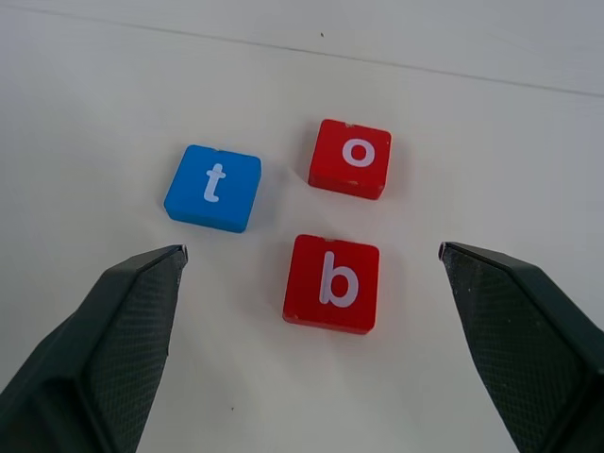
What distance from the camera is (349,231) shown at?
16.2 cm

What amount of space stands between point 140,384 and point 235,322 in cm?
6.9

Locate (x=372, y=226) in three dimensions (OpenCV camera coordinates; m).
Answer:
(0.033, 0.000, 0.163)

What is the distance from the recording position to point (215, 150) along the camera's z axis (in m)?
0.161

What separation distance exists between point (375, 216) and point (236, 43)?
13.3cm

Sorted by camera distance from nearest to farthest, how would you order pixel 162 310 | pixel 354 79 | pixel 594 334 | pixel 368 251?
pixel 594 334
pixel 162 310
pixel 368 251
pixel 354 79

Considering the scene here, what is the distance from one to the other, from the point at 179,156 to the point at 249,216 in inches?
2.04

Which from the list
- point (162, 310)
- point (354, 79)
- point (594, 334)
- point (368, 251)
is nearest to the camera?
point (594, 334)

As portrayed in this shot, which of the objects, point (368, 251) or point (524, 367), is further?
point (368, 251)

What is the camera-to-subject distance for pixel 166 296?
8.9 centimetres

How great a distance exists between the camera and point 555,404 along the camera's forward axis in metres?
0.061

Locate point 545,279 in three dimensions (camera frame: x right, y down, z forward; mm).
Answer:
(48, 10, 70)

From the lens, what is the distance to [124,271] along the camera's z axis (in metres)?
0.076

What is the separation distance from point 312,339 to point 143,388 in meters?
0.076

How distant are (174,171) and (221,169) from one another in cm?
2.8

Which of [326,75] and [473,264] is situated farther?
[326,75]

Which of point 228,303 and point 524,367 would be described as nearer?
point 524,367

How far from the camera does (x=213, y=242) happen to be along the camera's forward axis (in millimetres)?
155

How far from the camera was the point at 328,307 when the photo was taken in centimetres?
13.2

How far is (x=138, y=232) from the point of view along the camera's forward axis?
15.6 centimetres

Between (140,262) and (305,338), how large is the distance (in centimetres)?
7.8

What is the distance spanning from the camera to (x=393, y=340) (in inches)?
5.52

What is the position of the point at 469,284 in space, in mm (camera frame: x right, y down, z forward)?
(42, 14, 89)
